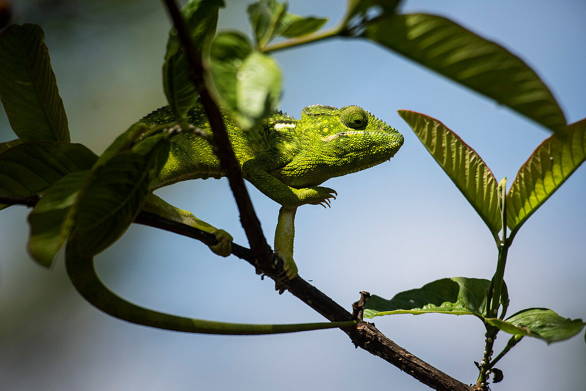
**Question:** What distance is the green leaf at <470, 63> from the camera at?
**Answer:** 233mm

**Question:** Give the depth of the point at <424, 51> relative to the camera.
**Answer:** 233mm

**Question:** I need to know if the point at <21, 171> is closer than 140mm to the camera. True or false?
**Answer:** false

